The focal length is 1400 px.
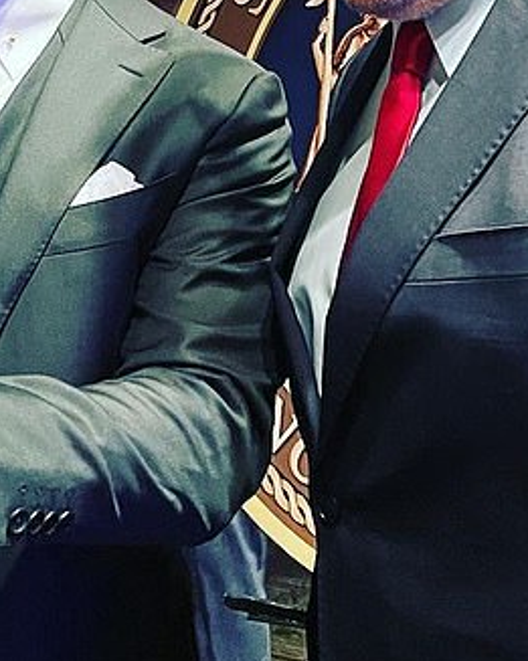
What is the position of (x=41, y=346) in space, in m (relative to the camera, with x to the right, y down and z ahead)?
(-0.21, 0.01, 1.30)

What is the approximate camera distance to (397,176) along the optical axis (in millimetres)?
1099

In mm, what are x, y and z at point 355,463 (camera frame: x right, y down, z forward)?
(77, 112, 1188)

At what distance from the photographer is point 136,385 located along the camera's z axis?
1277 mm

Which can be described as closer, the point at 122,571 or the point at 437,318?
the point at 437,318

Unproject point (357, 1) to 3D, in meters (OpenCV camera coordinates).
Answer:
(0.08, -0.29, 1.21)

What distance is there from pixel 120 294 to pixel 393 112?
0.31 metres

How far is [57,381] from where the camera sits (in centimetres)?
123

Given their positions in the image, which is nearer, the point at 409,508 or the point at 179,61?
the point at 409,508

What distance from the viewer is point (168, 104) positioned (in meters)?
1.35

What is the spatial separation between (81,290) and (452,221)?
1.30ft

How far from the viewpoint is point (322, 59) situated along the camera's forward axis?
222cm

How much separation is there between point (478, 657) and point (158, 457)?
1.06 feet

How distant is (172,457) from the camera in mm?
1263

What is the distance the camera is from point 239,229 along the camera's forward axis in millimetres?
1377

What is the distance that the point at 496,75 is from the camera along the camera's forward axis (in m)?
1.07

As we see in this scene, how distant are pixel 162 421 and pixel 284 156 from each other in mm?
338

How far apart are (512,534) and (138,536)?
13.9 inches

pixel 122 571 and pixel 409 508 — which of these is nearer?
pixel 409 508

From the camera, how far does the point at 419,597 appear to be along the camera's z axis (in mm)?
1174

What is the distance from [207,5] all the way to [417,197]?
1.31m
